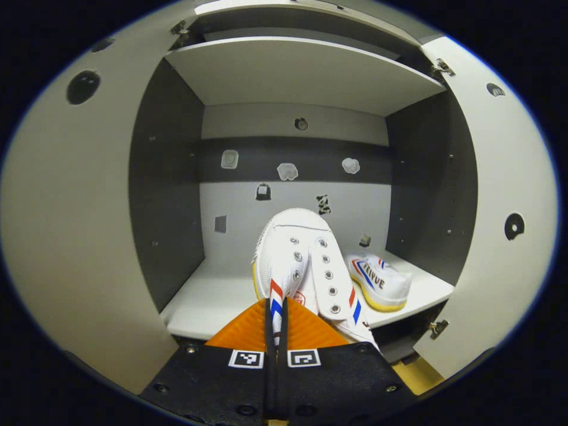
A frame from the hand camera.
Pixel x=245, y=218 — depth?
From the viewpoint of this photo, pixel x=245, y=218 is 31.0 centimetres away.
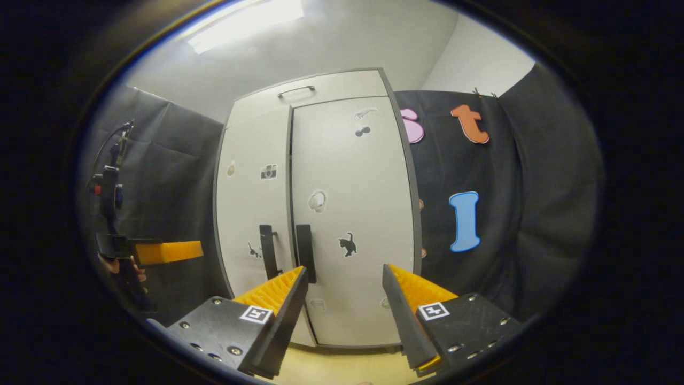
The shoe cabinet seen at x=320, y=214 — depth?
From the viewpoint of this photo, the shoe cabinet seen at x=320, y=214 is 35.8 centimetres away.
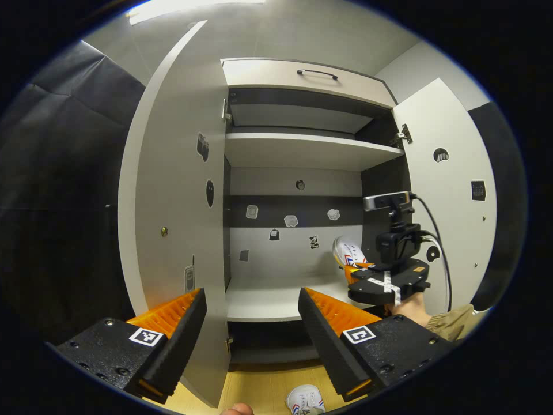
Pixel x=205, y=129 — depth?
From the viewpoint of this photo, pixel x=205, y=129 is 22.1 centimetres away.
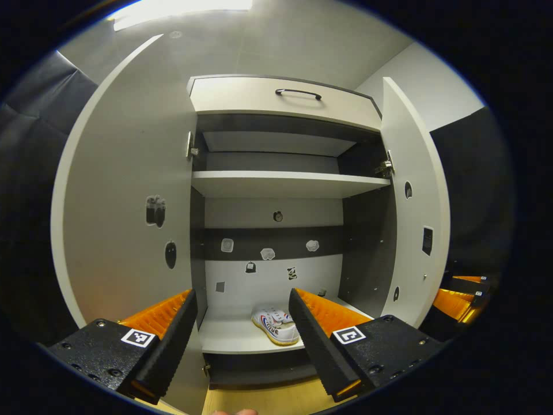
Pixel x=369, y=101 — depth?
From the viewpoint of this photo, pixel x=369, y=101 is 44.0 centimetres away.
